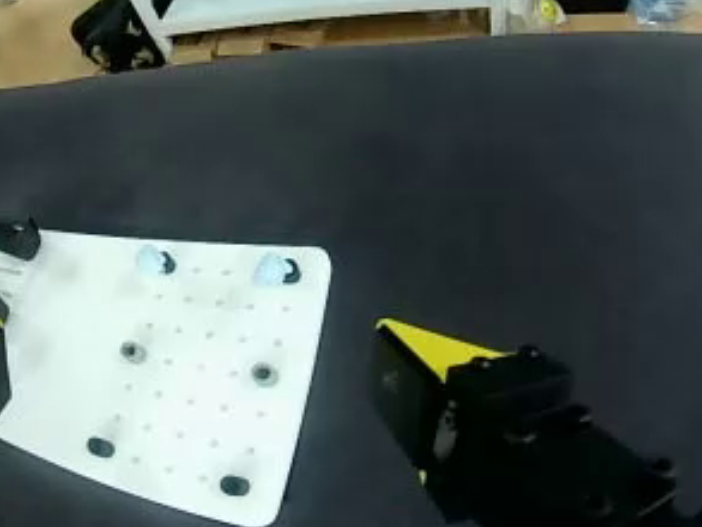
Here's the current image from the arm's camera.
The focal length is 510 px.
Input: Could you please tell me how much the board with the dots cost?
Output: The photo can't show its price.
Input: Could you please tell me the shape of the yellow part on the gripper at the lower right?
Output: Roughly triangular
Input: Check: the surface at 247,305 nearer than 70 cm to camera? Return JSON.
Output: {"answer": true}
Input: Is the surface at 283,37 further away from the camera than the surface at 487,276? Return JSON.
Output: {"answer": true}
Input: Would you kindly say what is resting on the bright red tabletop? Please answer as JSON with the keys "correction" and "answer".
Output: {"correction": "The tabletop is dark grey or black, not bright red.", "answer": "A white board with small dots and several small dark pieces on it"}
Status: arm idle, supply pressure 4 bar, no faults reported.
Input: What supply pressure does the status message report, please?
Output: 4 bar
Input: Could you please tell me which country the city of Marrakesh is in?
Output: Morocco
